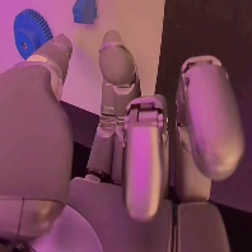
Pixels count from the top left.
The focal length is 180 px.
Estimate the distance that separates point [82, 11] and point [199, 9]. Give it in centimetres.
8.9 cm or so.

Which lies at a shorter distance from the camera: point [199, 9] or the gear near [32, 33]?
Point [199, 9].

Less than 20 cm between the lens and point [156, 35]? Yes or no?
yes

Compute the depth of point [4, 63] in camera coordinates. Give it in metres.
About 0.236 m from the camera.

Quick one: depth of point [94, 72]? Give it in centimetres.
The camera is 18.0 cm from point [94, 72].

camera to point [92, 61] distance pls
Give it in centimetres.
It's roughly 17.3 cm from the lens.

